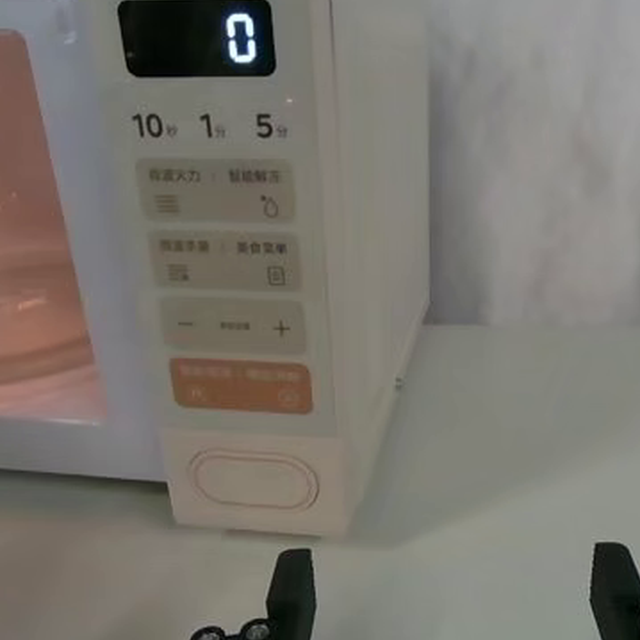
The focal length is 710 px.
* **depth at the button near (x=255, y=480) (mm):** 301
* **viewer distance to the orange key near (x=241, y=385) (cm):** 28.2
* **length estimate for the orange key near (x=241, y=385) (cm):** 5.8
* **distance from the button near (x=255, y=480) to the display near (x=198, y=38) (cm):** 17.5
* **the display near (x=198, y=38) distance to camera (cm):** 22.9
